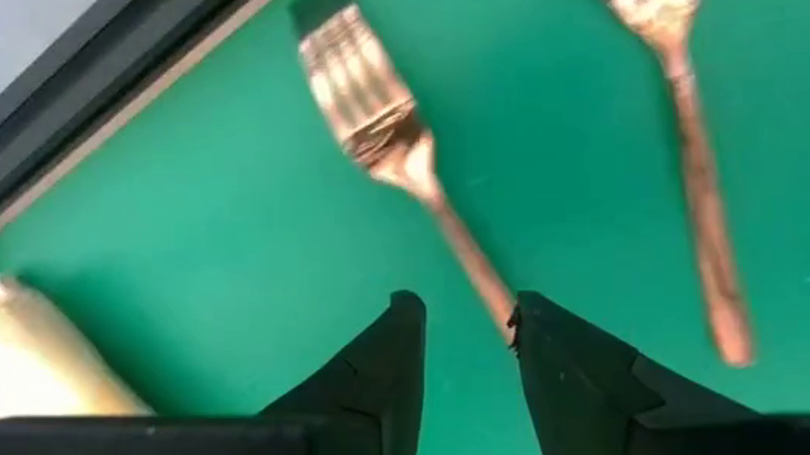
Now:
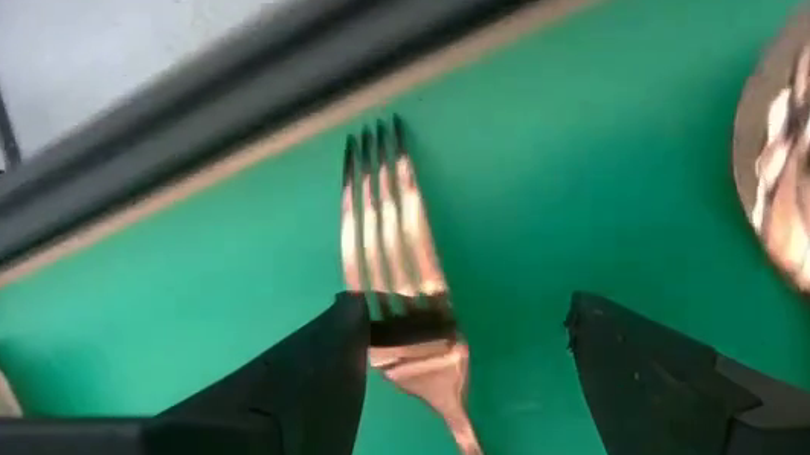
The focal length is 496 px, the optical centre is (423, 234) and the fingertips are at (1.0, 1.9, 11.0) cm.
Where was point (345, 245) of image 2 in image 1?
[320, 95]
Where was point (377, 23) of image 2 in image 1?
out of view
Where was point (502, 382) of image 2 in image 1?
[463, 164]
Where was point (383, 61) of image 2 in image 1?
out of view
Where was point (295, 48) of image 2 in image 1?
out of view
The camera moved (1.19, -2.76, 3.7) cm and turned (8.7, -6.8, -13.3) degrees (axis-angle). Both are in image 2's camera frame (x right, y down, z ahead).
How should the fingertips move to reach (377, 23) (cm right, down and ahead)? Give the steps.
Same point in image 1: out of view, so can't triangulate
Depth by eye: about 11.0 cm
Right of the camera = (x - centre x) * depth / focal length = (377 - 423) * 11.0 / 496 = -1.0 cm
Down from the camera = (y - centre y) * depth / focal length = (23 - 234) * 11.0 / 496 = -4.7 cm
From the fingertips = (right, down, depth) - fingertips = (-1.0, -4.7, 11.0) - (1.0, 1.9, 11.0) = (-2.0, -6.6, 0.0) cm
Would the fingertips close on that exact spot? no
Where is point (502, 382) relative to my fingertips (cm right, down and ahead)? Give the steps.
Same point in image 1: (463, 164)
Lens distortion: small
Without the rotation = (463, 164) rotated by (-8.7, 6.8, 13.3) degrees = (529, 257)
Shift in y = 257 - 382 = -125 px
Pixels from centre = 257 - 234 = 23 px
Depth = (focal length * move down - pixels from centre * move ahead) / shift = (496 * (-2.76) - 23 * 3.7) / (-125) = (-1368.96 - 85.1) / (-125) = -1454.06 / (-125) = 11.6 cm
Right of the camera = (x - centre x) * depth / focal length = (502 - 423) * 11.6 / 496 = 1.8 cm
Down from the camera = (y - centre y) * depth / focal length = (382 - 234) * 11.6 / 496 = 3.5 cm
From the fingertips = (right, down, depth) - fingertips = (1.8, 3.5, 11.6) - (1.0, 1.9, 11.0) = (0.8, 1.6, 0.6) cm
Would the fingertips close on that exact spot? maybe
